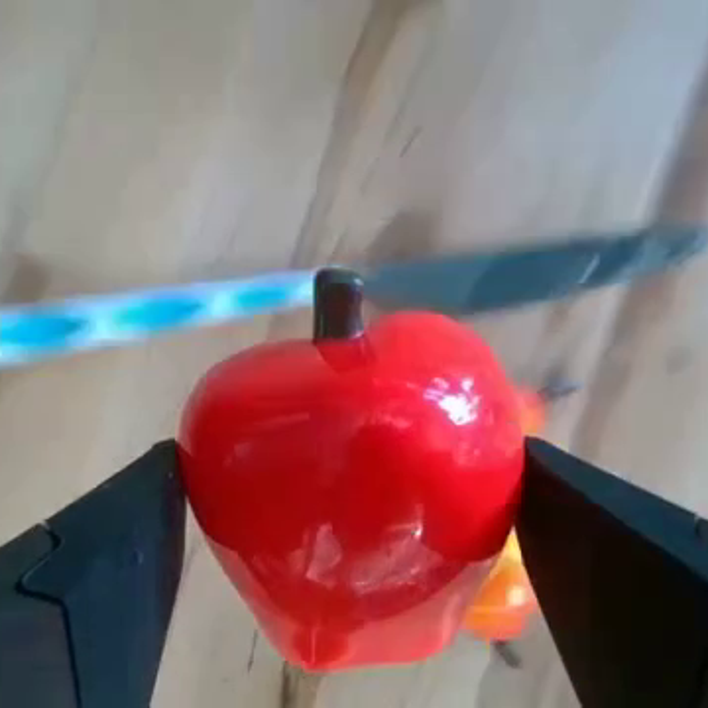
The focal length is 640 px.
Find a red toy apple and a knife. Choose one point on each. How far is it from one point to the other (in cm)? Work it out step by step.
Red toy apple: at (353, 425), depth ≈ 8.4 cm
Knife: at (463, 284), depth ≈ 18.8 cm
Difference across the image ≈ 5.1 cm
Depth difference = 18.8 − 8.4 = 10.4 cm
Straight-line distance = √(difference across the image² + depth difference²) = √(5.1² + 10.4²) = 11.6 cm
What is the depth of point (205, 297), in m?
0.191
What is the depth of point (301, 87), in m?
0.191
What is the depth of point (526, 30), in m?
0.189
